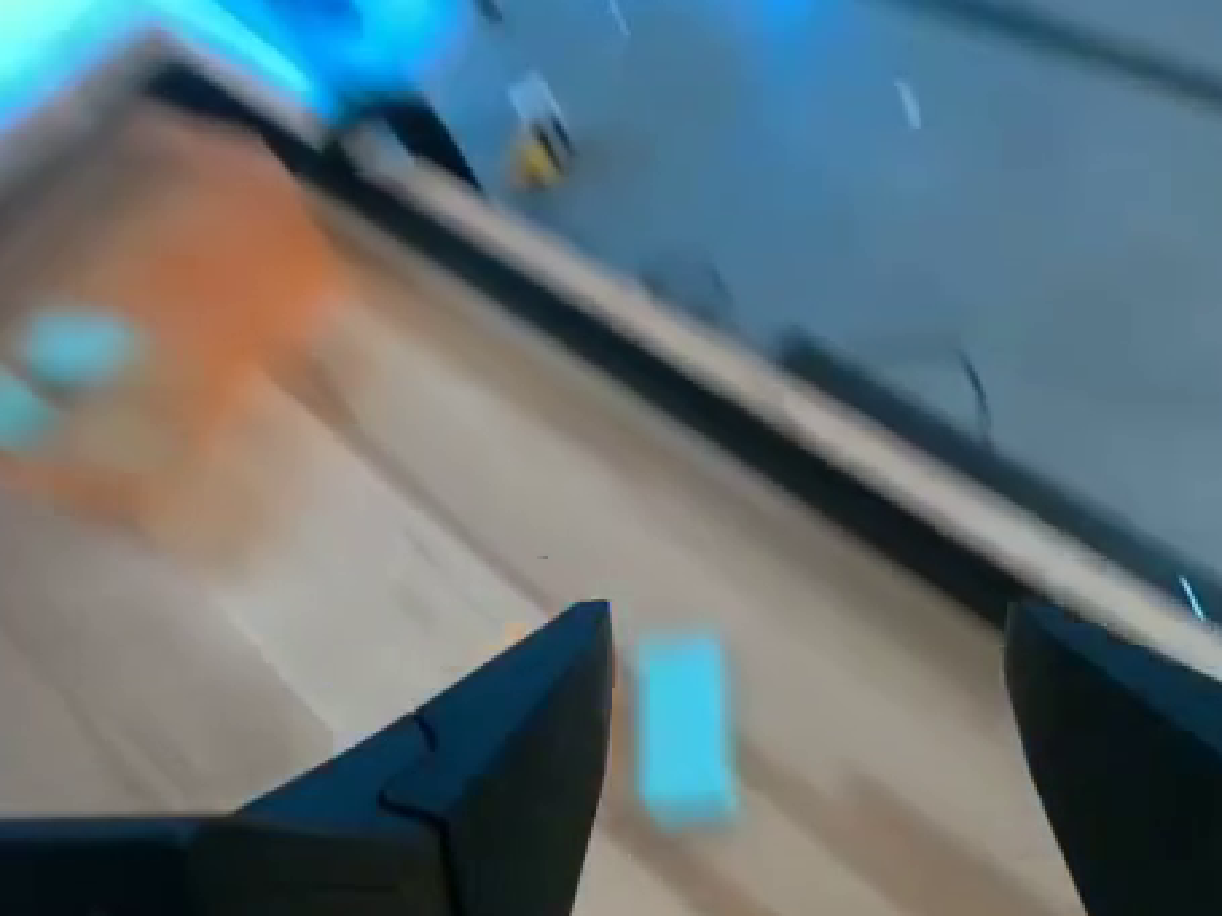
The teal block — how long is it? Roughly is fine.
7 cm.
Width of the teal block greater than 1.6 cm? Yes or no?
Yes.
